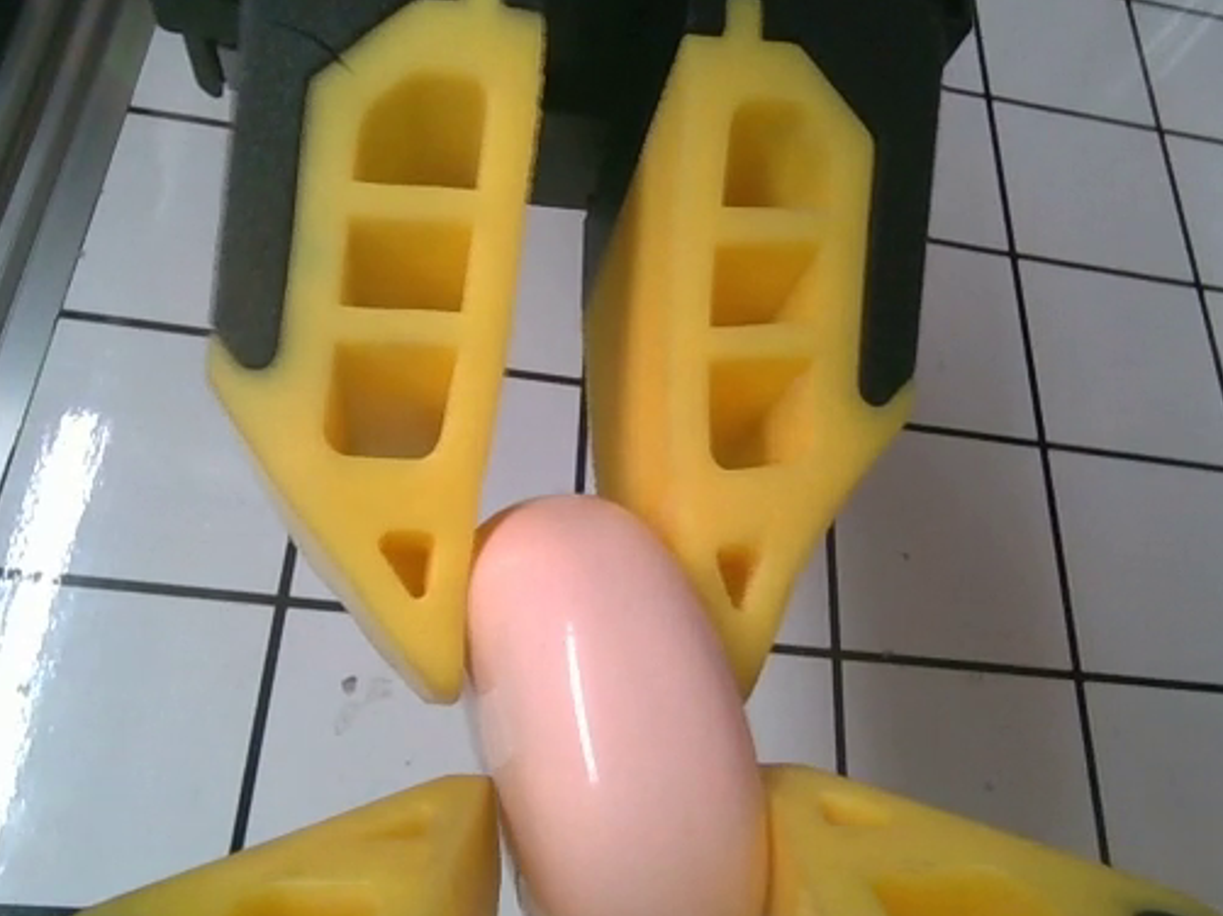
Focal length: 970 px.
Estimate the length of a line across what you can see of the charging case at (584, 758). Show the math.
True size ≈ 2.2 cm
Edge pixels: (495, 783), (744, 715)
Size in the image = √((744 - 495)² + (783 - 715)²) = 258 px
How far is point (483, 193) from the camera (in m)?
0.086
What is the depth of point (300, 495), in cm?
8.4
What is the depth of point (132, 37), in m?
0.408
